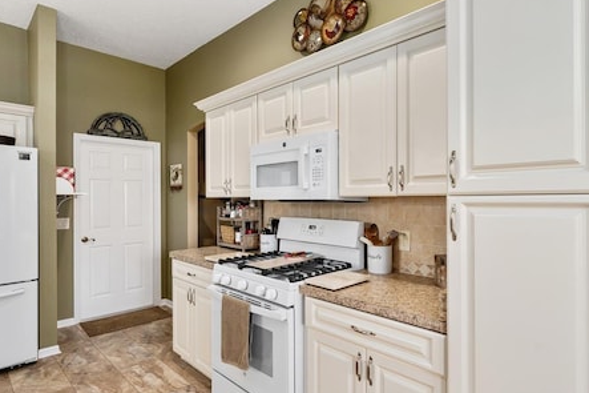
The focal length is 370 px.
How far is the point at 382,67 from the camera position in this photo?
2008 mm

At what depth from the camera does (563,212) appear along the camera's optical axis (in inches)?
42.4

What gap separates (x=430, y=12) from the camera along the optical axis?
5.70 ft

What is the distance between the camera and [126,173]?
4.61 metres

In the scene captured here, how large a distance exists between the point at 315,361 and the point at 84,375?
2199 millimetres

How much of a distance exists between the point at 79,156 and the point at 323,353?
12.1 ft

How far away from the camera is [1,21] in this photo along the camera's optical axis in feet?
12.3

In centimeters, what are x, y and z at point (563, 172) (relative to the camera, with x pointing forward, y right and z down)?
(107, 80, -7)

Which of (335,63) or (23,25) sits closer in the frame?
(335,63)

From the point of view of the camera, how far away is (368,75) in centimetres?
208

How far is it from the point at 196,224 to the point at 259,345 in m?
2.64

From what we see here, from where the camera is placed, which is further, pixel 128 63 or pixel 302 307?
pixel 128 63

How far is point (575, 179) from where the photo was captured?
1.05 meters

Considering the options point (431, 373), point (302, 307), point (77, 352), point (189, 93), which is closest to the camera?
point (431, 373)

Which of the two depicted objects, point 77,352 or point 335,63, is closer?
point 335,63

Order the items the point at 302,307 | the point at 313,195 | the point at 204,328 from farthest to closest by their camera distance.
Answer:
the point at 204,328
the point at 313,195
the point at 302,307

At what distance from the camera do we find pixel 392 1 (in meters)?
2.34

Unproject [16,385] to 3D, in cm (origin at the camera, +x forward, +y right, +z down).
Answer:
(291, -208, 142)

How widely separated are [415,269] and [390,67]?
114 centimetres

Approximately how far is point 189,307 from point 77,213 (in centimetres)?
210

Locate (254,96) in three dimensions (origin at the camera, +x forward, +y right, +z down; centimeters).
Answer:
(289, -30, -76)

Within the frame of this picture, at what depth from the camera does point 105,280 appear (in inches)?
175

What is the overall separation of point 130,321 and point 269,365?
2816 mm
